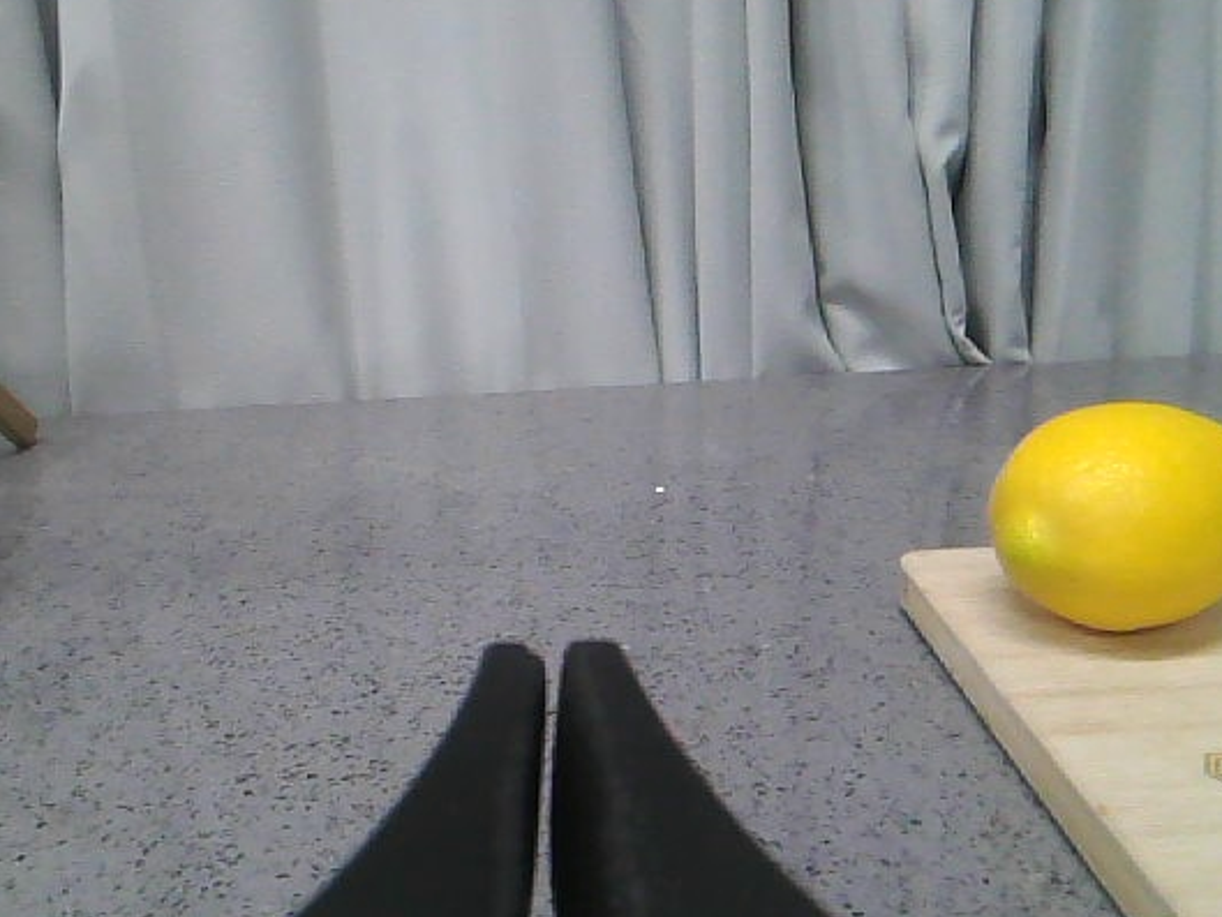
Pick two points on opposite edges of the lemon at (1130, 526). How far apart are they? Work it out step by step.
Real size ~ 6.5 cm
Edge pixels: (1130, 403), (1130, 629)
Size in pixels = 629 - 403 = 226 px
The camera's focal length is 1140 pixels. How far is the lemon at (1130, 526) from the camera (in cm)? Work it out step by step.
Depth = focal length * real size / size in pixels = 1140 * 6.5 / 226 = 32.8 cm
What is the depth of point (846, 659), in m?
0.363
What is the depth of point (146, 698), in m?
0.367
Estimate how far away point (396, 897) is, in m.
0.070
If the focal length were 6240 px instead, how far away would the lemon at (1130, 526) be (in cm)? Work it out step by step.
Depth = focal length * real size / size in pixels = 6240 * 6.5 / 226 = 179.5 cm
